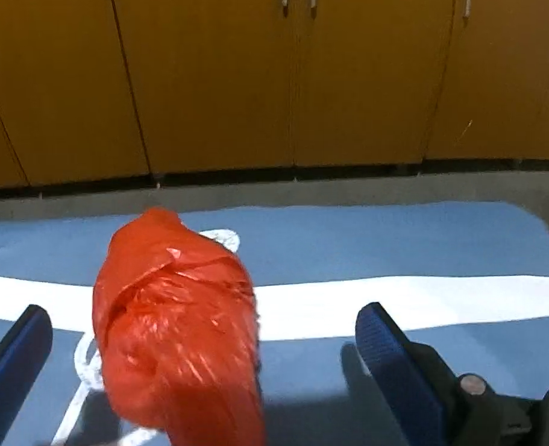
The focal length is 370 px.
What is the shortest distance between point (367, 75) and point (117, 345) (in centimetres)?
81.9

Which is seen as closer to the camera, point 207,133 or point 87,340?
point 87,340

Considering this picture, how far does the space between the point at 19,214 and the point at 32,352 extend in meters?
1.077

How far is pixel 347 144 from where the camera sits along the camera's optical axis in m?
0.924

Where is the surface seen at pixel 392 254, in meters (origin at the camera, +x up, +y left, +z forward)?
(-0.017, -0.064, 0.192)

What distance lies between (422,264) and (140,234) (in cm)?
14.2

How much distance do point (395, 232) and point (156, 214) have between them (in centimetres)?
12.9

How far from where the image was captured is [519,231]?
0.212 meters

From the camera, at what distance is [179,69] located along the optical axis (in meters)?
0.731

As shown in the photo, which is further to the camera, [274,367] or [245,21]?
[245,21]

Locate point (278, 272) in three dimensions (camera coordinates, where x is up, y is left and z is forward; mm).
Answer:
(-25, -2, 189)

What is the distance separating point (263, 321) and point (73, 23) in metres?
0.757

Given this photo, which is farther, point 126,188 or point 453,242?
point 126,188

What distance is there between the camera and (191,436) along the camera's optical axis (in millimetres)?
96

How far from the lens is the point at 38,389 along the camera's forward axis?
13.6 cm

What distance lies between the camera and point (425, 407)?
75mm

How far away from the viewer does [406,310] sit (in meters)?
0.168

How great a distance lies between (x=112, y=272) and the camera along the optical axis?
12.7 centimetres

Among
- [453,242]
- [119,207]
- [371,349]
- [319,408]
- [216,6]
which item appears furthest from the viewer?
[119,207]

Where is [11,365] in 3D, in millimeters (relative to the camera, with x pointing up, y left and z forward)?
(-38, 64, 71)

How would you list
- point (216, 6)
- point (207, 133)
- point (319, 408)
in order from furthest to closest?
point (207, 133) > point (216, 6) > point (319, 408)

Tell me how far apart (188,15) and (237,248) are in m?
0.640

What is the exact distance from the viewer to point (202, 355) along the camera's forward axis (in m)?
0.107
